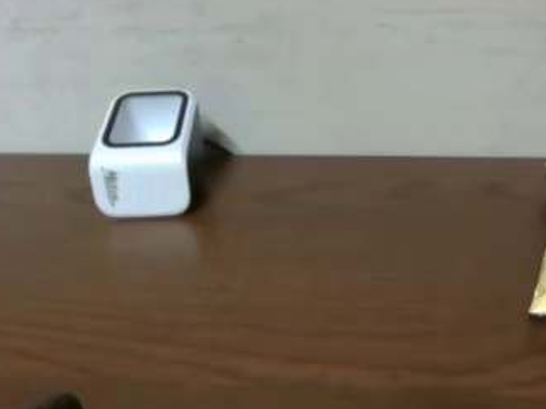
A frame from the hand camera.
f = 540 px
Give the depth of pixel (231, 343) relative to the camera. 0.358 meters.
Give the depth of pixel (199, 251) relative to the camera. 0.464 meters.
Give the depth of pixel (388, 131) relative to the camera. 0.585 meters.
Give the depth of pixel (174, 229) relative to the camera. 0.499 meters.
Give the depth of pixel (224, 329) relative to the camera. 0.371 meters.
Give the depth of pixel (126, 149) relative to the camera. 0.499 meters.
